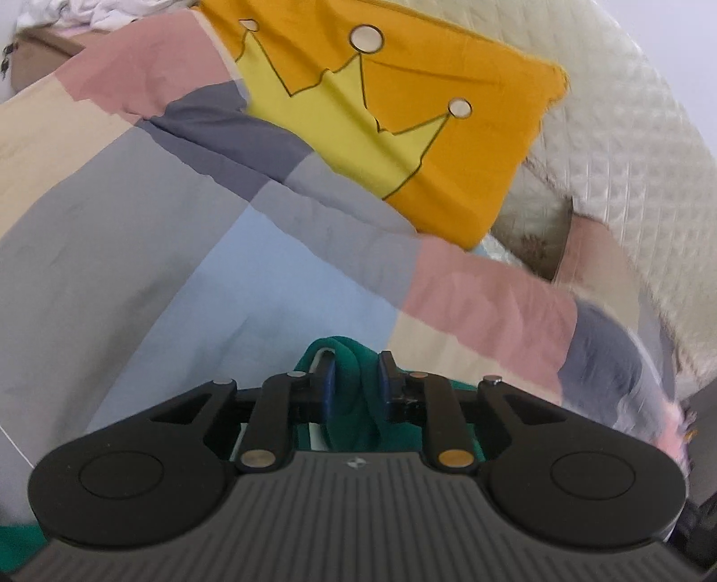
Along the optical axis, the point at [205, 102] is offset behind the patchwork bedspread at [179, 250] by 7.0cm.
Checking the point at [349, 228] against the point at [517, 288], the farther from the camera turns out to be the point at [517, 288].
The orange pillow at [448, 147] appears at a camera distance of 42.3cm.
